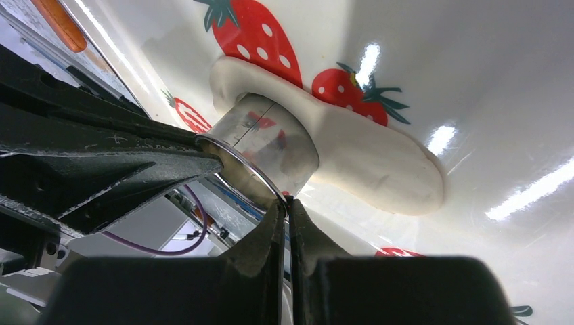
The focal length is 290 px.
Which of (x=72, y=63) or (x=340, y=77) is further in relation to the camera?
(x=72, y=63)

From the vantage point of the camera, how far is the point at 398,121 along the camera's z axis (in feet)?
0.326

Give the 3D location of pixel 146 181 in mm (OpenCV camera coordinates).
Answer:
(-75, 8, 153)

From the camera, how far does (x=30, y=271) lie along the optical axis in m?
0.134

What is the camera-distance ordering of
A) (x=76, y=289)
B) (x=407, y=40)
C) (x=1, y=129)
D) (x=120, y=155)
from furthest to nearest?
(x=120, y=155) → (x=1, y=129) → (x=407, y=40) → (x=76, y=289)

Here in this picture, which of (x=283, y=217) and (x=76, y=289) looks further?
(x=283, y=217)

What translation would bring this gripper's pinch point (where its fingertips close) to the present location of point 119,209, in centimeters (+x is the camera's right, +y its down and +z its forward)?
(-9.1, 0.5, 0.7)

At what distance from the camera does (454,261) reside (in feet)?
0.109

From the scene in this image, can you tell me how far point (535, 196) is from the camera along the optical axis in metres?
0.087

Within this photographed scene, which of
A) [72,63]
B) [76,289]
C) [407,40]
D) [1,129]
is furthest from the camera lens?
[72,63]

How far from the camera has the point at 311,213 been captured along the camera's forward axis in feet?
0.758

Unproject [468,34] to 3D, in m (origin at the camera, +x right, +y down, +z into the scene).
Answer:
(0.040, -0.030, 0.065)

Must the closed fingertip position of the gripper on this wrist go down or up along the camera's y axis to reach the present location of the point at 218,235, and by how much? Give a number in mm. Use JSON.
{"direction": "down", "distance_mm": 186}

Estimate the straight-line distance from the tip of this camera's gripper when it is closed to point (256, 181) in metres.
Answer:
0.028

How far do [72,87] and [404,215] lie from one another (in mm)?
165

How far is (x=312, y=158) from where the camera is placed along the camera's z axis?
0.141 m

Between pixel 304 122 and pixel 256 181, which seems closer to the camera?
pixel 304 122

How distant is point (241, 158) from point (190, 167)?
4.4 cm

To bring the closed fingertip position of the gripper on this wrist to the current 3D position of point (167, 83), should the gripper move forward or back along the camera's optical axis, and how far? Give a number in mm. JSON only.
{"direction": "forward", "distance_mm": 68}

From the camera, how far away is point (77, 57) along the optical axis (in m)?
0.368

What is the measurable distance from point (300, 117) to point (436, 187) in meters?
0.062

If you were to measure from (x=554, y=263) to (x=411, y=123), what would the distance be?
7.2 centimetres

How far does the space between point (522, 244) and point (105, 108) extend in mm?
181

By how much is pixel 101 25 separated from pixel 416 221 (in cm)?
25.3

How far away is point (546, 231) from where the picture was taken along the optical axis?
0.308 feet

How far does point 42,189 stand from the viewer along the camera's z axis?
12.8 centimetres

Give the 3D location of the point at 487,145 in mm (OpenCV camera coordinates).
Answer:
(57, -6, 84)
